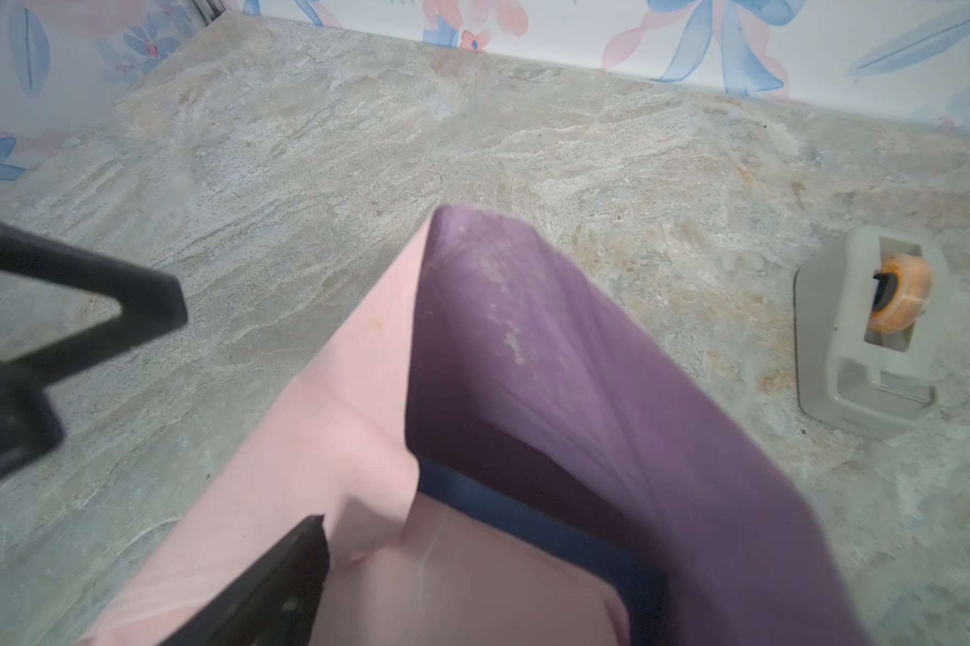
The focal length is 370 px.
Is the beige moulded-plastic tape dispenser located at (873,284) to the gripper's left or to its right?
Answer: right
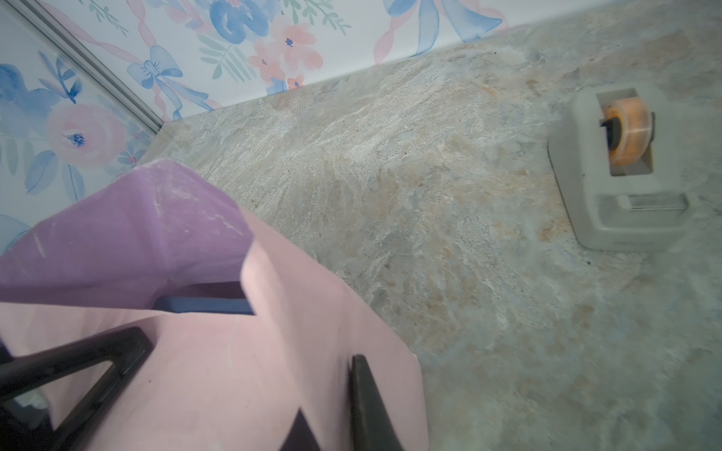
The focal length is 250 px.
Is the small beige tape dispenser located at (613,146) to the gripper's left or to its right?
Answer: right
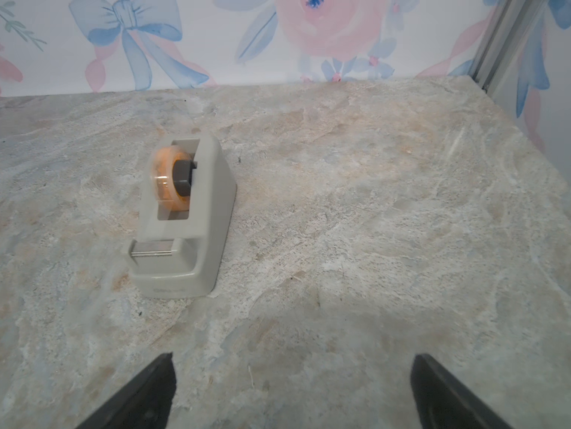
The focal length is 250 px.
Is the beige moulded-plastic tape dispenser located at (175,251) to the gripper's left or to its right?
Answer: left
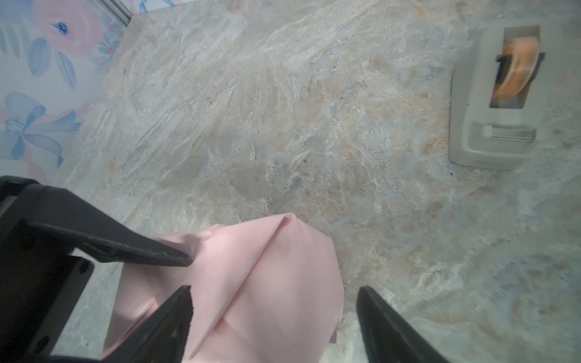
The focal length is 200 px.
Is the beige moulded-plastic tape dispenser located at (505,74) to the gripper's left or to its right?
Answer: right
